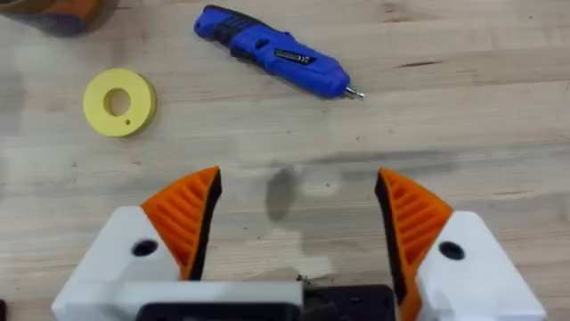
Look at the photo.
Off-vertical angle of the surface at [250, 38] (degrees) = 82
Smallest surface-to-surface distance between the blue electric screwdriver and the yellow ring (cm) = 9.1
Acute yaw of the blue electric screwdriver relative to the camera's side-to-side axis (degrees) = 29
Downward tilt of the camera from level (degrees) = 87
